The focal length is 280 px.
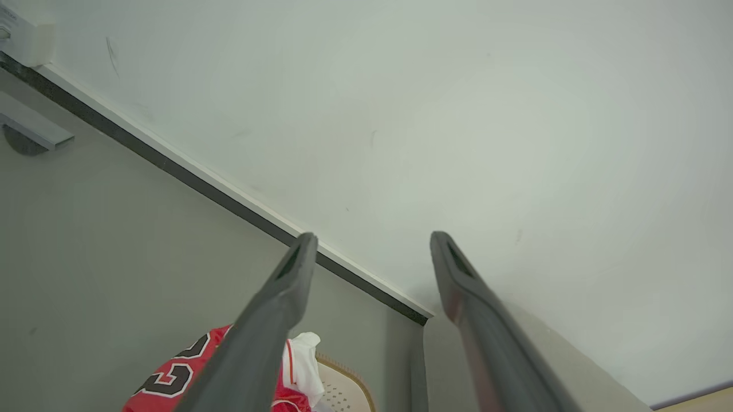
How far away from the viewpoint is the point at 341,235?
2.364ft

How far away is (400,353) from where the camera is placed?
782mm

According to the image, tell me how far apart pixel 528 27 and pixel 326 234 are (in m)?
0.58

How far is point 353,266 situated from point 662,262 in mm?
830

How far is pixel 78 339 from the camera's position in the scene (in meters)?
0.38

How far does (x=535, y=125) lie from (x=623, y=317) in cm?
76.4

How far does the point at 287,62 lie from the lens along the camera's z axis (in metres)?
0.49

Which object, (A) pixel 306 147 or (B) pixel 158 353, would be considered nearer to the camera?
(B) pixel 158 353

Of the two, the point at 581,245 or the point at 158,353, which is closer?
the point at 158,353

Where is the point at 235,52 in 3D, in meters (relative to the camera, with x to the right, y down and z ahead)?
(-0.233, -0.296, 0.487)

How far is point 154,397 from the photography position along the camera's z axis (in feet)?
0.89

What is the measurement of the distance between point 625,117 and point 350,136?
52.7 centimetres

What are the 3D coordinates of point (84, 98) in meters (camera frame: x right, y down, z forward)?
(-0.567, -0.244, 0.531)

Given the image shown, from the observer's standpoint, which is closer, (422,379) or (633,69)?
(633,69)

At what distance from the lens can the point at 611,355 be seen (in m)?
0.98

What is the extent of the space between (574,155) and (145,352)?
850 mm

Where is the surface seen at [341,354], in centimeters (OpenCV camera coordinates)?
(-5.9, 32.0, 65.5)

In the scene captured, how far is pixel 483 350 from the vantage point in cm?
6.5

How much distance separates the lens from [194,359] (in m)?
0.32

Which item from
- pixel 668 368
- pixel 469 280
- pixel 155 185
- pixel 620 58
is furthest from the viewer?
pixel 668 368

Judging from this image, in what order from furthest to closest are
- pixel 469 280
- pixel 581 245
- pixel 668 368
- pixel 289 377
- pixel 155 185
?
pixel 668 368 → pixel 581 245 → pixel 155 185 → pixel 289 377 → pixel 469 280

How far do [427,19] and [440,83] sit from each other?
102mm

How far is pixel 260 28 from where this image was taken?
0.46m
